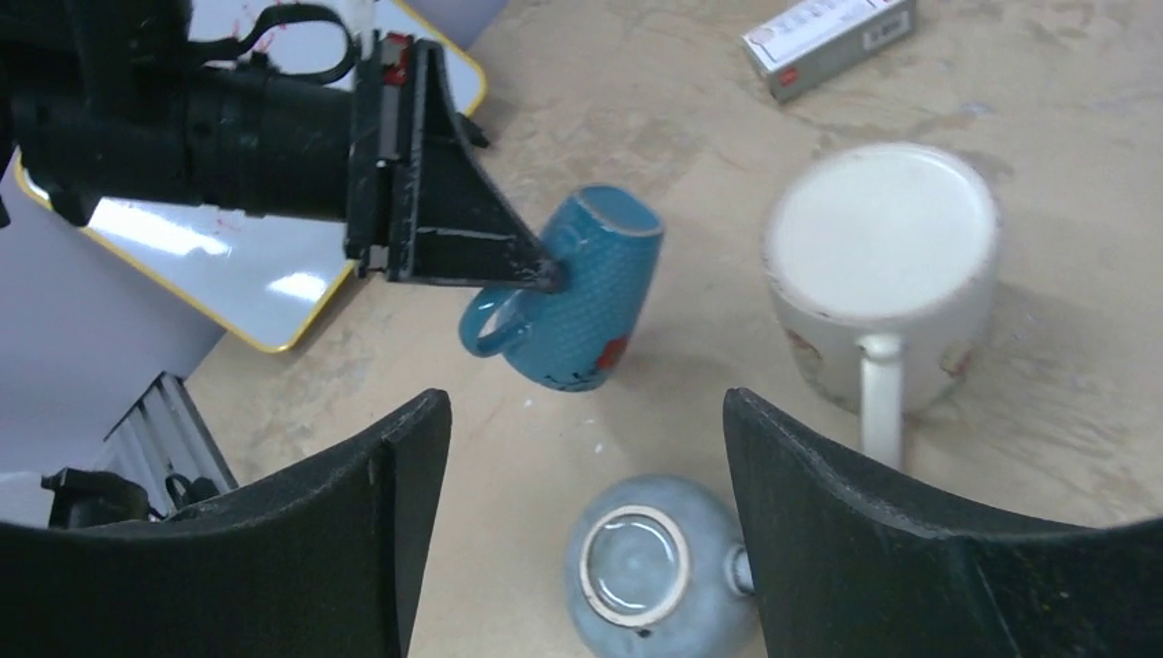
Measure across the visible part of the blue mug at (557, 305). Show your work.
True size ~ 11.5 cm
Endpoints: (524, 373), (616, 188)
Apparent size = sqrt((616 - 524)**2 + (373 - 188)**2) = 207 px
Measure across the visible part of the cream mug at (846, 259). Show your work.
True size ~ 11.4 cm
Endpoints: (774, 210), (974, 348)
Apparent size = sqrt((974 - 774)**2 + (348 - 210)**2) = 243 px
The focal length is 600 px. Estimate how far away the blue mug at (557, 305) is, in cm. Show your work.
Distance = focal length * true size / apparent size = 600 * 11.5 / 207 = 33.3 cm
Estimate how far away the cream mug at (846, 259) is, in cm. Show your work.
Distance = focal length * true size / apparent size = 600 * 11.4 / 243 = 28.1 cm
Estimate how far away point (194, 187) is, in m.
0.23
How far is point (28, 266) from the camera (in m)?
0.56
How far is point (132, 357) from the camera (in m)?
0.65
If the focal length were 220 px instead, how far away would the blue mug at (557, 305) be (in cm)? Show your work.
Distance = focal length * true size / apparent size = 220 * 11.5 / 207 = 12.2 cm
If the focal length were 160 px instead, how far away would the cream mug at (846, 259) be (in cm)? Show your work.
Distance = focal length * true size / apparent size = 160 * 11.4 / 243 = 7.5 cm
